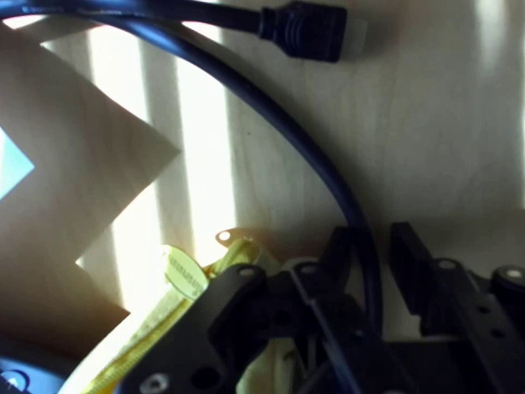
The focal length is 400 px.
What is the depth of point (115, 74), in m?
0.150
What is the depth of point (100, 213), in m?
0.154
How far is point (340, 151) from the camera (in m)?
0.166
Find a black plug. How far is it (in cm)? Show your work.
Position in the image: (302, 25)
Edges: (260, 24), (343, 36)
Apparent span = sqrt((343 - 260)^2 + (36 - 24)^2) = 84 px
Actual span ≈ 3.1 cm
Distance = focal length * actual span / apparent span = 400 * 3.1 / 84 = 14.8 cm
